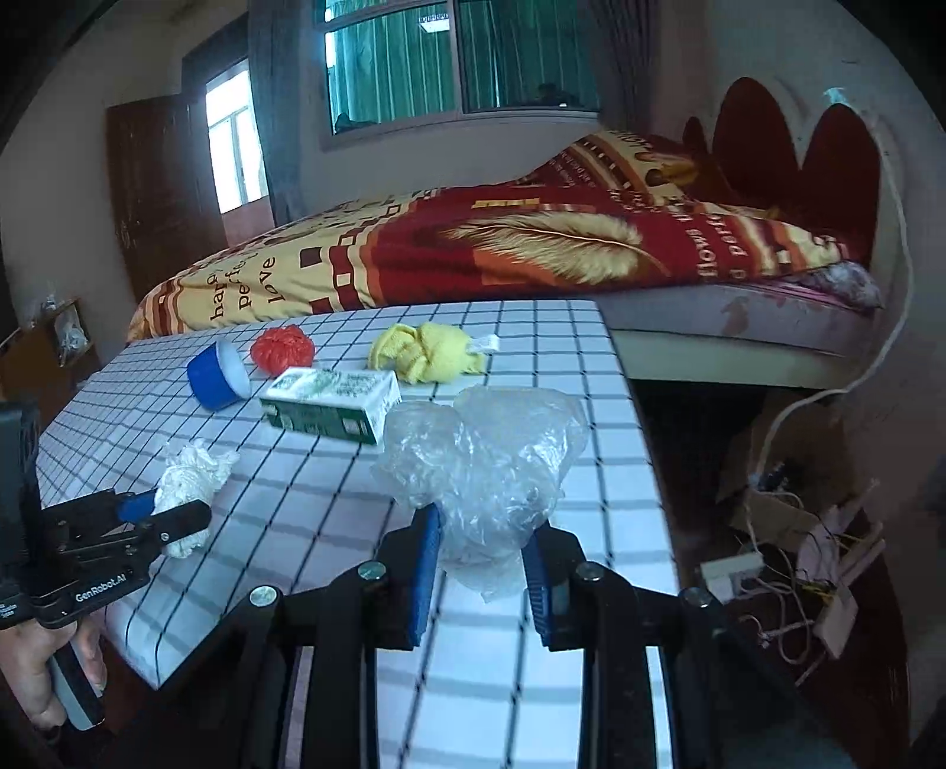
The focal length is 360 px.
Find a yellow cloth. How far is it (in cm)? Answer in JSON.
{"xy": [426, 352], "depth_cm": 32.3}
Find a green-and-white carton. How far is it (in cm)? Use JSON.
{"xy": [331, 405], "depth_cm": 27.2}
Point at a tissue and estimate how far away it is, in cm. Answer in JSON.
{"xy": [189, 480], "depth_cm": 17.0}
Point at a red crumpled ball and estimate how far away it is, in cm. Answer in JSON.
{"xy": [282, 349], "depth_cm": 37.2}
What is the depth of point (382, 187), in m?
1.737
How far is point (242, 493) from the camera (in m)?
0.251
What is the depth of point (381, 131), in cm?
155.6
